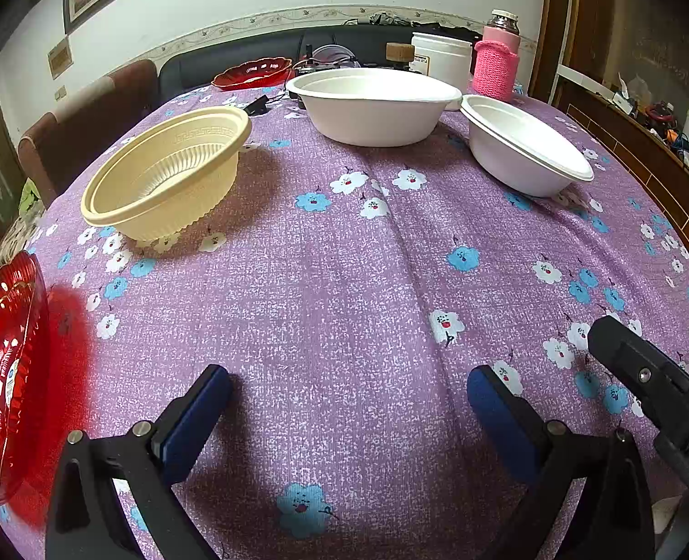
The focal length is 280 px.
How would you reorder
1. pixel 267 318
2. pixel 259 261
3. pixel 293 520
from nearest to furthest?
pixel 293 520, pixel 267 318, pixel 259 261

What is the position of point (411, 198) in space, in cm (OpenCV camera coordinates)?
(4.6, -5.6, 18.4)

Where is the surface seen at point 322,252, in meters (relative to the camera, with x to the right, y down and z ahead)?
(-0.012, -0.016, 0.156)

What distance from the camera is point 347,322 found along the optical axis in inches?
5.08

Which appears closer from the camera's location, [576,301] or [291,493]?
[291,493]

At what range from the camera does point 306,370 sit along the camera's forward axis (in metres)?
0.115

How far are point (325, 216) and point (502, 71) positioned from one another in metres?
0.457

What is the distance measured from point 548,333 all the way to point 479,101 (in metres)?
0.216

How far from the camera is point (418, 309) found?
132 millimetres

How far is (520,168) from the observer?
0.164m

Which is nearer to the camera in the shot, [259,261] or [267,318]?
[267,318]

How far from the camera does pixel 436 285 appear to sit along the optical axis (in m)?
0.141

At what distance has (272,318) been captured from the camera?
0.430 feet

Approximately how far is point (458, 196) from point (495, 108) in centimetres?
13.2

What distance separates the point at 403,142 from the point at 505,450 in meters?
0.215

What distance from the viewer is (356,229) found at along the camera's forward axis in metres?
0.165

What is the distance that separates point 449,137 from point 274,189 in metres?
0.183

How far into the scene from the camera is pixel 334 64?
0.930 feet

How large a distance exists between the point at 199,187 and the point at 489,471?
0.667ft

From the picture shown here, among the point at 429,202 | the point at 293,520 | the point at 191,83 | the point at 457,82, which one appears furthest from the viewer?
the point at 191,83

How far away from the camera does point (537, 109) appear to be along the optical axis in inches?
15.21

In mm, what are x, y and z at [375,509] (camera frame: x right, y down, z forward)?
(11, 85, 78)

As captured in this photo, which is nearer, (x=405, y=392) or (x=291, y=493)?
(x=291, y=493)
